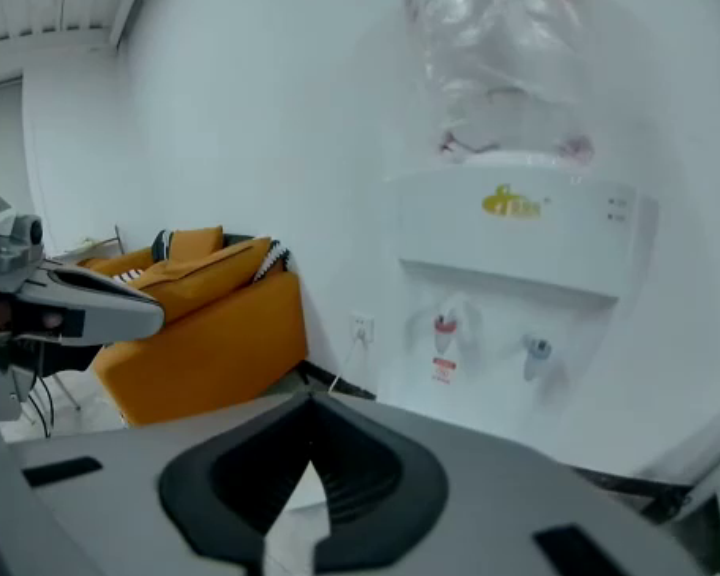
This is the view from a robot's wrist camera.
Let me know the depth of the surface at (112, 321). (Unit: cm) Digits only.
10.1
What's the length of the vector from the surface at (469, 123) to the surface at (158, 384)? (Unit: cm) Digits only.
81.0
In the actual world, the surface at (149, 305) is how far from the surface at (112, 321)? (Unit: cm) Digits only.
3.4
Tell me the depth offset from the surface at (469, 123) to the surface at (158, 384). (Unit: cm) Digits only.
18.6
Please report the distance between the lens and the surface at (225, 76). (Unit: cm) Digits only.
64.1
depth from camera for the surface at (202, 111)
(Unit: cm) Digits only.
77.2
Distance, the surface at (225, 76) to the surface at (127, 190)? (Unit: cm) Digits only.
179.9
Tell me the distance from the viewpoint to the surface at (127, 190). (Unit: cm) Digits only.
144.6
